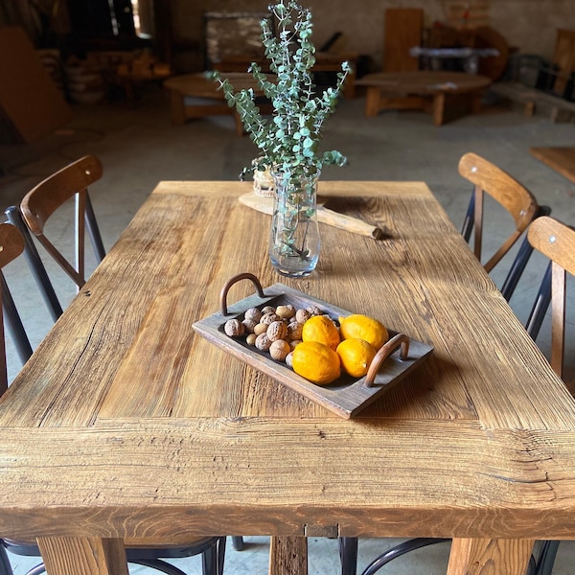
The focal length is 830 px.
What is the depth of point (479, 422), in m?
1.219
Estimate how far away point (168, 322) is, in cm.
146.0
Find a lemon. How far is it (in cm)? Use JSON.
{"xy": [364, 330], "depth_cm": 132.8}
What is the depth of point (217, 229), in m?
1.857
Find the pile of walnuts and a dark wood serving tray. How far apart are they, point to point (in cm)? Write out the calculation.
Pile of walnuts: pixel (272, 329), depth ≈ 134.4 cm
Dark wood serving tray: pixel (329, 394), depth ≈ 123.5 cm
Difference in the image plane ≈ 12.6 cm
Depth difference = 134.4 − 123.5 = 10.9 cm
Straight-line distance = √(difference in the image plane² + depth difference²) = √(12.6² + 10.9²) = 16.7 cm
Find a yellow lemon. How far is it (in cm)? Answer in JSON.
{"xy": [315, 362], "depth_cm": 125.7}
